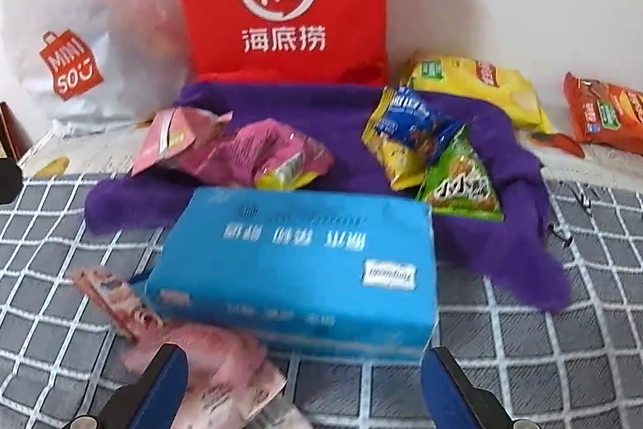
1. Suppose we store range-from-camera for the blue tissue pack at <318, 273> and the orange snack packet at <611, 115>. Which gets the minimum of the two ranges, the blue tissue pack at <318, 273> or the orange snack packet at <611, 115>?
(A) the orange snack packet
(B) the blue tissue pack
B
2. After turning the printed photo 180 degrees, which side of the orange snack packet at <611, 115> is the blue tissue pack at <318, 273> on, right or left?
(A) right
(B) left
A
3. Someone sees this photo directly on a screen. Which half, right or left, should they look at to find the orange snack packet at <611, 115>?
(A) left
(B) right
B
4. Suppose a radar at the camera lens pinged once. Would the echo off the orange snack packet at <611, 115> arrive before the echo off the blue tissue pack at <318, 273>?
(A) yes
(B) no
B
